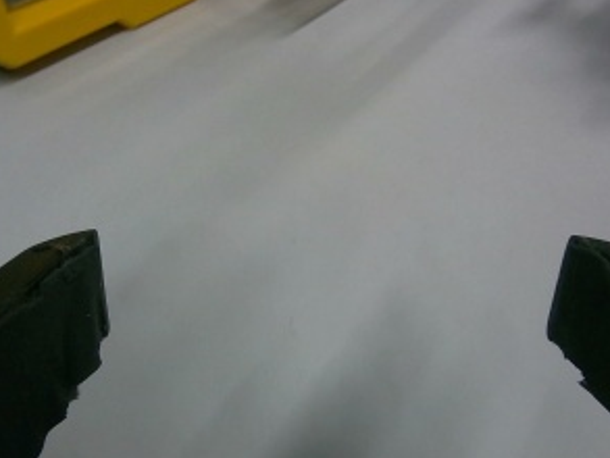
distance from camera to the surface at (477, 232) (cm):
19.4
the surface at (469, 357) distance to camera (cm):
16.0
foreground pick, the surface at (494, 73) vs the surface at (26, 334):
surface at (26, 334)
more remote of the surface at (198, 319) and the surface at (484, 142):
surface at (484, 142)
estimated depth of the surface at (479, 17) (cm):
30.4
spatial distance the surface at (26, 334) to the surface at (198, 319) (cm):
9.1
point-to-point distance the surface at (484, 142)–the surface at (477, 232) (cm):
5.9
